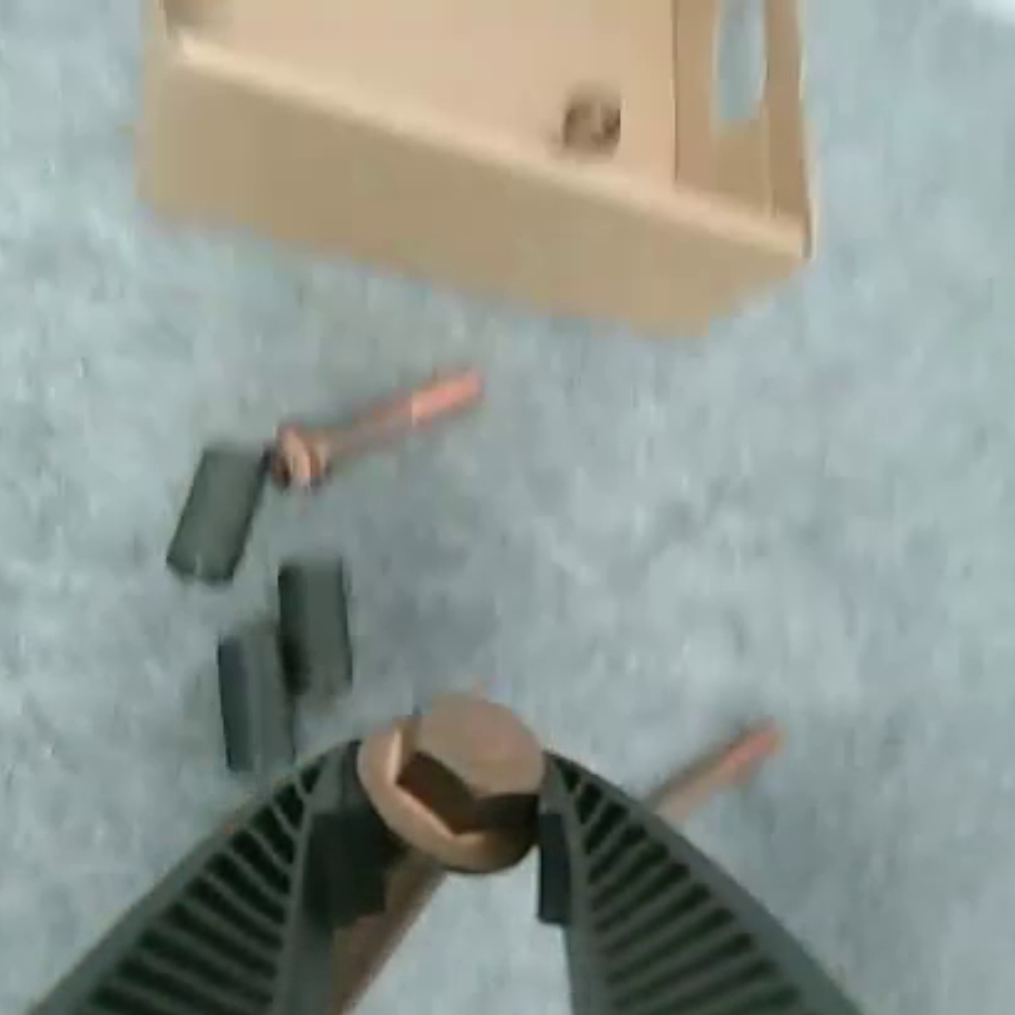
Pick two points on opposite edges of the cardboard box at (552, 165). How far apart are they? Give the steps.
True span ~ 16.4 cm
Opposite edges: (140, 165), (805, 165)
Span in pixels = 805 - 140 = 665 px
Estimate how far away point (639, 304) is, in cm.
30.8
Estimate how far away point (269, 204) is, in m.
0.260
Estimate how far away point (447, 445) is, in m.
0.292
